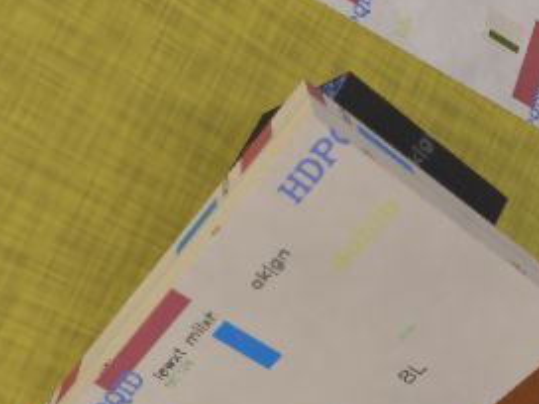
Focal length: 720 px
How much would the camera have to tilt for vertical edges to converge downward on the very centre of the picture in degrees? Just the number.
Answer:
23
